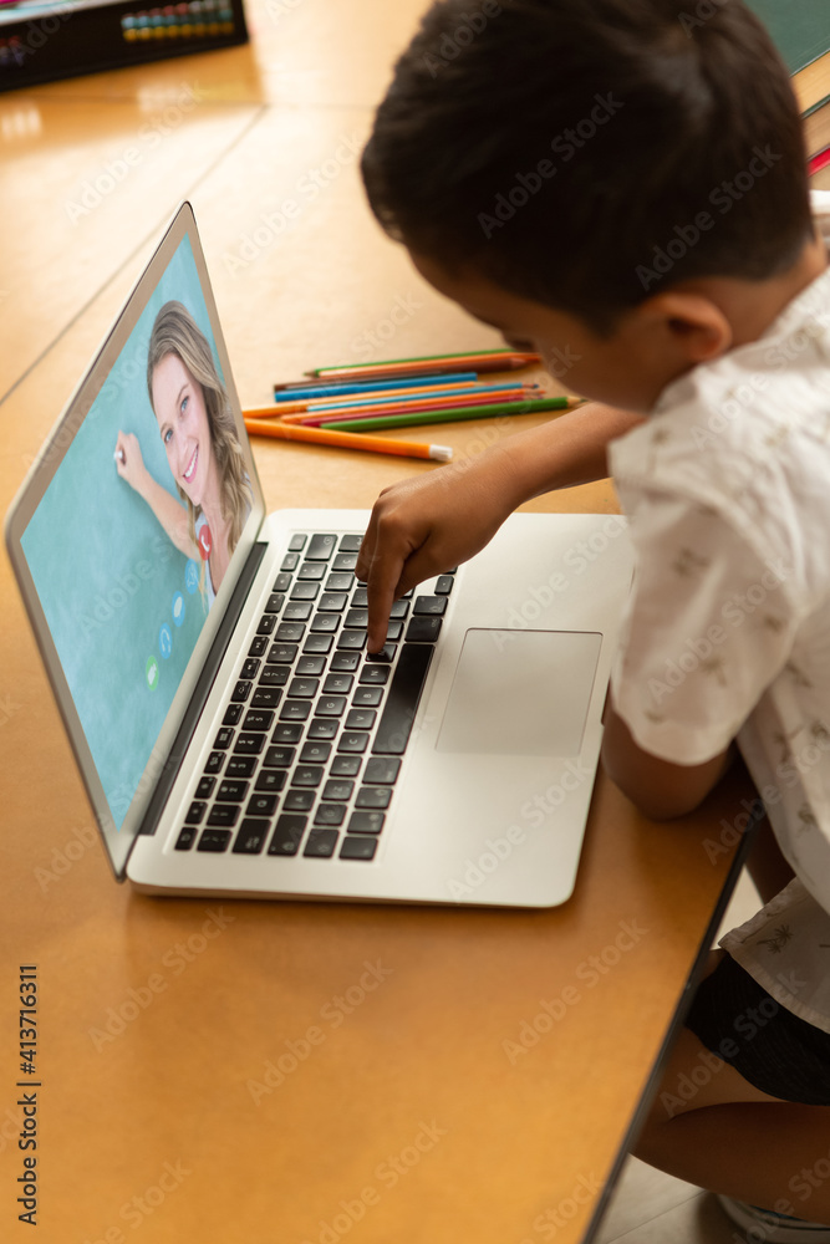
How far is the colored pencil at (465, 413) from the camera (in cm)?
194.3
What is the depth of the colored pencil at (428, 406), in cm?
195.6
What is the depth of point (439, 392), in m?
1.964
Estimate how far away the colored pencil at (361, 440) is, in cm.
193.8
